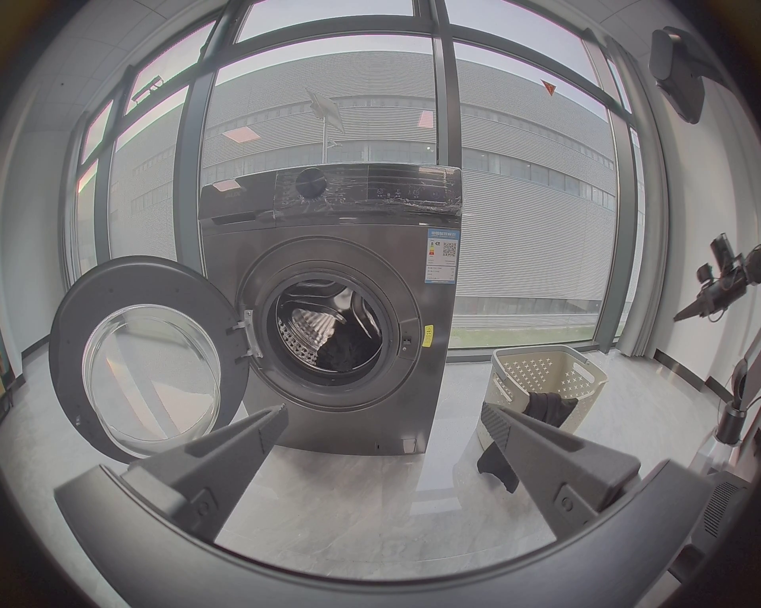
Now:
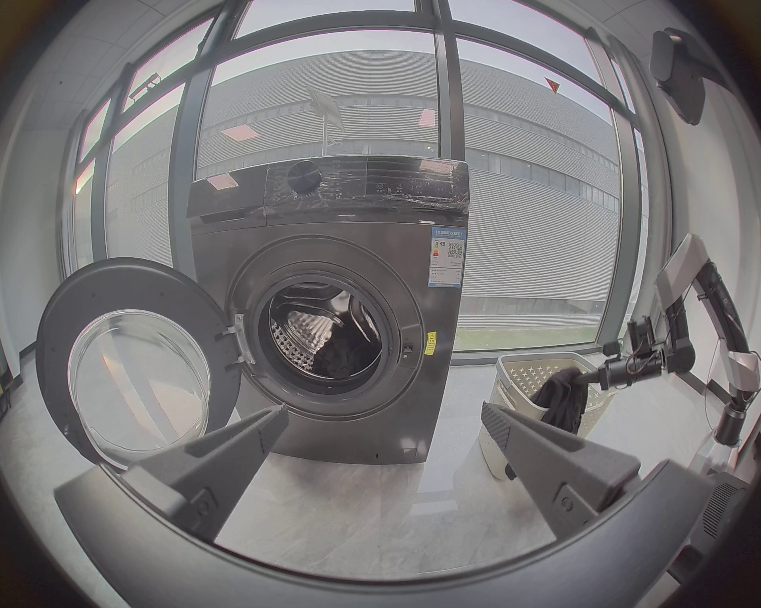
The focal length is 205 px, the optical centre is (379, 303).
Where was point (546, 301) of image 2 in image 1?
[543, 299]
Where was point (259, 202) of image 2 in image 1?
[269, 206]
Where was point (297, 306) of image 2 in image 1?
[301, 303]
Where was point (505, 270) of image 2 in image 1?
[502, 269]
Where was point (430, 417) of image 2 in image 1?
[428, 408]
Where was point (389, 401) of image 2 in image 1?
[389, 392]
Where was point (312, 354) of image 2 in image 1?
[315, 350]
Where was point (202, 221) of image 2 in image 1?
[214, 223]
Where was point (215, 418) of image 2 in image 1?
[224, 409]
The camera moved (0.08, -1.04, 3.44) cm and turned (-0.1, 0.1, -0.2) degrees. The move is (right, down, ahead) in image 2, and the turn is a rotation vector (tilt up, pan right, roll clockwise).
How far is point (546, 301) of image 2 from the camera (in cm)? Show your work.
Match in image 1: (543, 299)
Lens distortion: too large to triangulate
Estimated depth ≈ 106.6 cm
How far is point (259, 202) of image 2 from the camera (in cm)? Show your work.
Match in image 1: (269, 206)
Lens distortion: too large to triangulate
Estimated depth ≈ 32.3 cm
